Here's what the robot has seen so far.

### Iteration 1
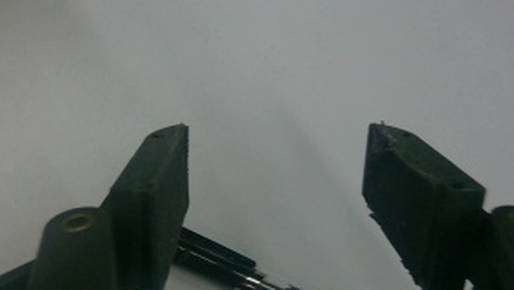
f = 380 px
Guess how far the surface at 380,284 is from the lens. I'd estimate 7.3 in.

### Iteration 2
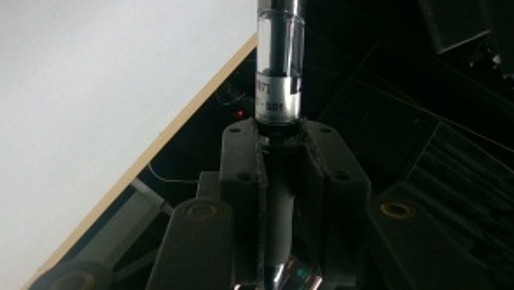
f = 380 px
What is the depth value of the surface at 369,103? Roughly 63.7 in from the viewpoint.
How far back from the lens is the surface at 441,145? Depth: 66.1 in.
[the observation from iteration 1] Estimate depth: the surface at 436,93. Depth: 9.5 in.
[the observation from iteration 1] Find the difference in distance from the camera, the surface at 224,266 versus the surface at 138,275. The gap is 3.5 in.
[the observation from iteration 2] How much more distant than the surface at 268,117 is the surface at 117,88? That's about 9.5 in.
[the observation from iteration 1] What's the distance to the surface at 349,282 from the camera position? 7.1 in, roughly.
